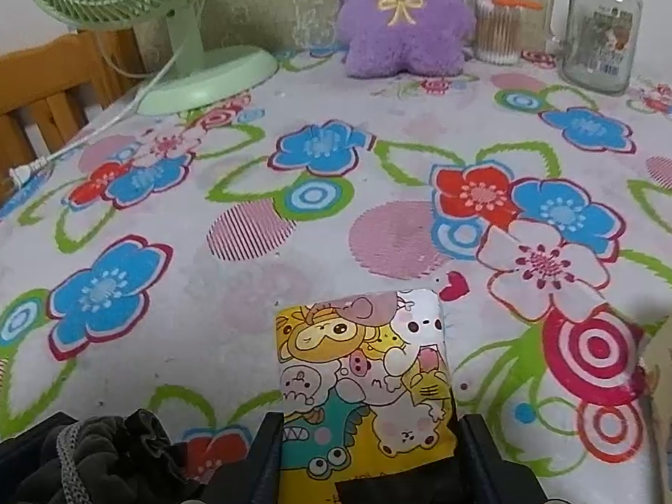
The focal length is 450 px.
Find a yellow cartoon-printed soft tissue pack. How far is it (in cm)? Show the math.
Position in the image: (366, 407)
Opposite edges: (285, 420), (447, 422)
Apparent size = sqrt((447 - 285)^2 + (422 - 420)^2) = 162 px
True size: about 4.2 cm
Depth = focal length * true size / apparent size = 450 * 4.2 / 162 = 11.7 cm
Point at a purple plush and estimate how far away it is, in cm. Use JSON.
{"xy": [406, 17], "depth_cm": 36.3}
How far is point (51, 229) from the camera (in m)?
0.278
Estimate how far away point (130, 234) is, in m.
0.263
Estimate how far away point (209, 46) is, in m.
0.513
